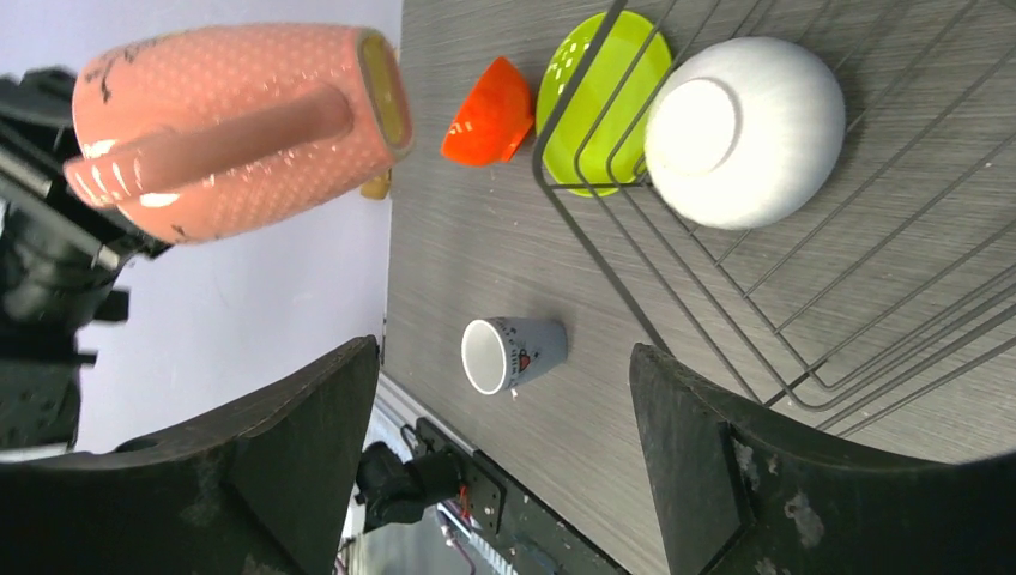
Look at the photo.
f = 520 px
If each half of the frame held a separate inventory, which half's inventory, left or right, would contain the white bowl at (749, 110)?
right
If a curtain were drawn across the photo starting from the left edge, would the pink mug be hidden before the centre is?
yes
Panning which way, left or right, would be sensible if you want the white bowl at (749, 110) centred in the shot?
right
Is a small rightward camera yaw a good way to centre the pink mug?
no
